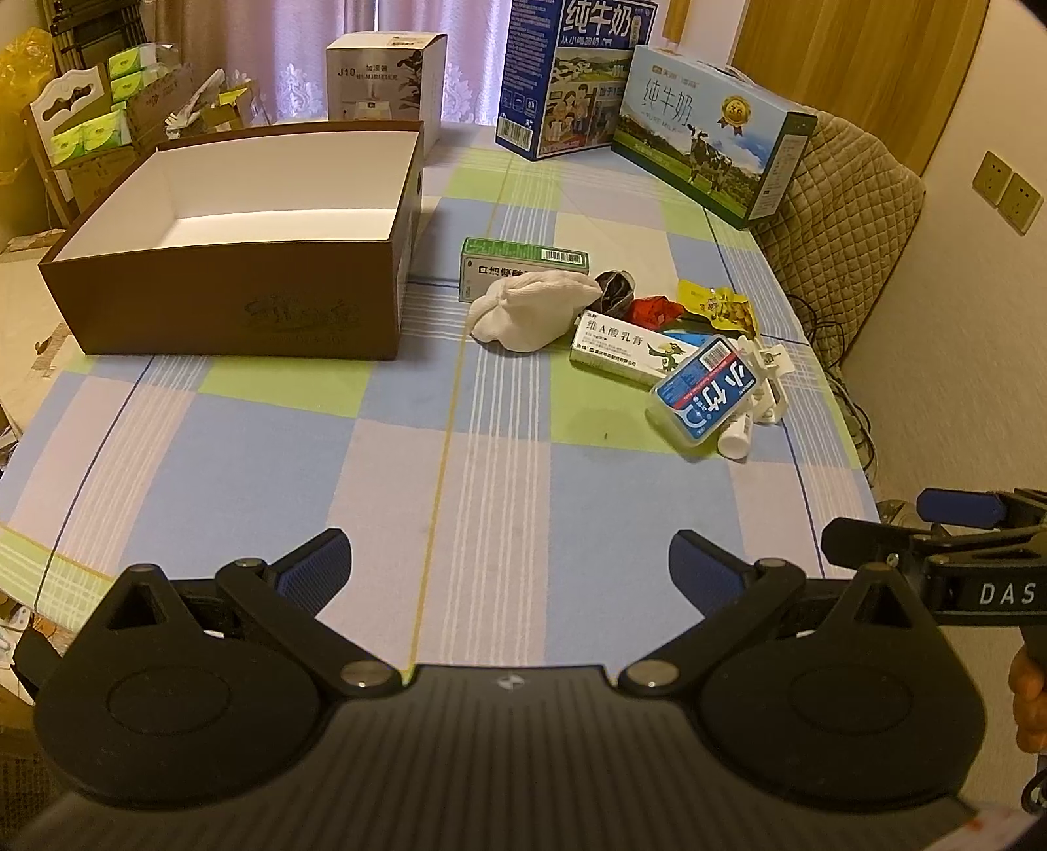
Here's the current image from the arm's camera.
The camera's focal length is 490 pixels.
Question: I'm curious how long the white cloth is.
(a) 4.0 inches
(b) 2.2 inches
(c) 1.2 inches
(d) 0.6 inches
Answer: a

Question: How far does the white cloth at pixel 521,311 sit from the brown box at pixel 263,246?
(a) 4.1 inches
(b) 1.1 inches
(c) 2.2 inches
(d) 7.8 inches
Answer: d

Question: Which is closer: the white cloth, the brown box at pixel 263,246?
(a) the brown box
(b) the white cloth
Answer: a

